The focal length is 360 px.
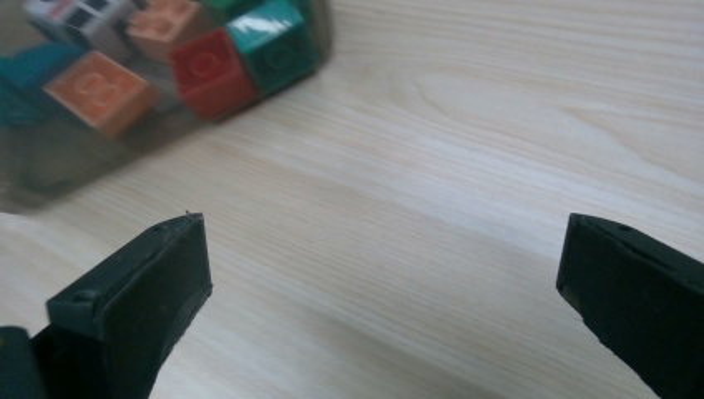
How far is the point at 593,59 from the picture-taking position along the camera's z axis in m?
0.167

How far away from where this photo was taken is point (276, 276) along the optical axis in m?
0.145

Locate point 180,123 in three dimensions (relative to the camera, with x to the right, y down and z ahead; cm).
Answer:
(-9.0, -4.0, 19.0)

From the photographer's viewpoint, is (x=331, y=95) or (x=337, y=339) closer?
(x=337, y=339)

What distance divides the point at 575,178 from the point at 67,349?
0.531 ft

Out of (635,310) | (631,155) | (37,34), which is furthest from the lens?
(37,34)

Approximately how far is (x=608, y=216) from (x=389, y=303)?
0.289ft

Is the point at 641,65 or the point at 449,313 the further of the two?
the point at 641,65

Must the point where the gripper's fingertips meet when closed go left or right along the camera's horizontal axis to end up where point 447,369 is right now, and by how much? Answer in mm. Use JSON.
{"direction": "right", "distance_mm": 23}

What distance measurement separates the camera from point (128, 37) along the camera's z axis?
0.579 feet

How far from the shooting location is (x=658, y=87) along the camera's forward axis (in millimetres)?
155

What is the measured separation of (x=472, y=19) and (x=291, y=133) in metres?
0.115

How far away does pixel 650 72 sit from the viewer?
0.159 meters

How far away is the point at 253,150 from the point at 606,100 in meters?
0.162

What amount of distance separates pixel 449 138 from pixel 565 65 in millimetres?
68

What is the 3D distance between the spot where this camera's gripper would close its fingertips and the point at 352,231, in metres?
0.038

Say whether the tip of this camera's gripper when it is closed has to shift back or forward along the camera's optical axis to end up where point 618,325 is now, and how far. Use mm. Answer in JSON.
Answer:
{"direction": "back", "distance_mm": 41}

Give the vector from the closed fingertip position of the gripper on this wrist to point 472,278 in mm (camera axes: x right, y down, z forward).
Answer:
(36, 23, 20)

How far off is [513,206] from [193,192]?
14.2cm

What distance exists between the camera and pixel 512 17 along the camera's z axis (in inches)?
7.40

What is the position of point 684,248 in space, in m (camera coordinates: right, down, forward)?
(0.116, 0.017, 0.125)

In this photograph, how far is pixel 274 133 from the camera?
17.9 centimetres

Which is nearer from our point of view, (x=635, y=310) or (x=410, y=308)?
(x=635, y=310)

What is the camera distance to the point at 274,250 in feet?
0.494

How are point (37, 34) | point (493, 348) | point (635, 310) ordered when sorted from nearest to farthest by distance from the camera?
point (635, 310) → point (493, 348) → point (37, 34)

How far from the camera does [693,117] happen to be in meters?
0.146

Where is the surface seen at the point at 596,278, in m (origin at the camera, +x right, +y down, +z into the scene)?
(0.052, 0.017, 0.075)
